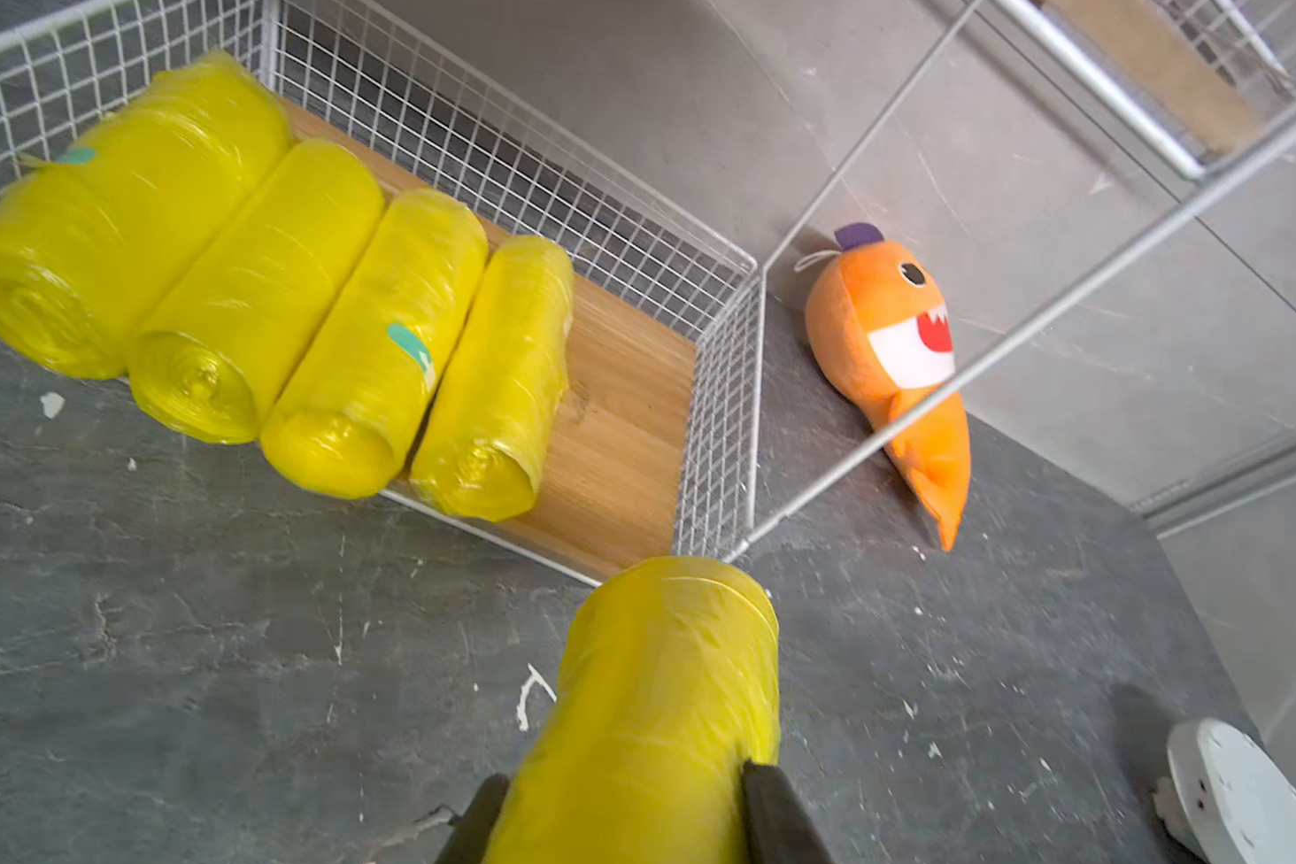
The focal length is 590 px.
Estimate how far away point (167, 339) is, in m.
0.196
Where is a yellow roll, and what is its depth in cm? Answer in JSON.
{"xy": [93, 232], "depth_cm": 19.4}
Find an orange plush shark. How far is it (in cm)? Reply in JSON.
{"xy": [877, 325], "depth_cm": 44.0}
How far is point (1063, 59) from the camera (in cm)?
12.4
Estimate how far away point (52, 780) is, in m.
0.169
